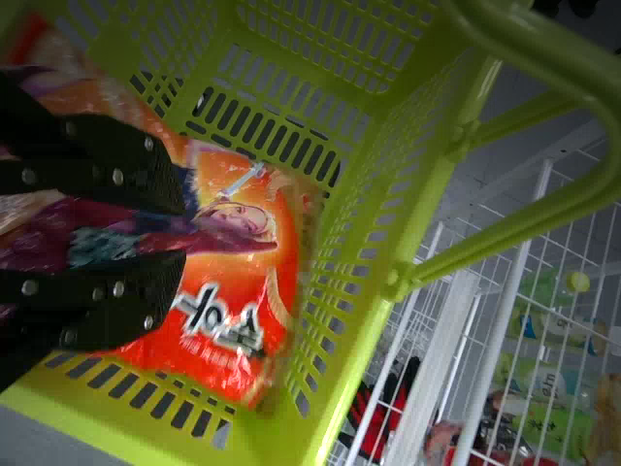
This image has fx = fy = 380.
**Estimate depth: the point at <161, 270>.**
14.9cm

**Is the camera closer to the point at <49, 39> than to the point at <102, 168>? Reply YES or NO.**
NO

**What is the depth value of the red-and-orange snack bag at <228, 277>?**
22.8cm

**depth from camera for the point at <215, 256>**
22.8cm

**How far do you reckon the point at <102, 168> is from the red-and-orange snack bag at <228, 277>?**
11.6cm

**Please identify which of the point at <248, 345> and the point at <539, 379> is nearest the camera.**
The point at <248, 345>

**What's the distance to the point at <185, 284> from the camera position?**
21.9cm

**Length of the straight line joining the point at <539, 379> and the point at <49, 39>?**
67.8cm

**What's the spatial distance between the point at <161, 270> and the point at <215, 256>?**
7.9cm

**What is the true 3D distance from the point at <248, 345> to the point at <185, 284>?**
5.2cm

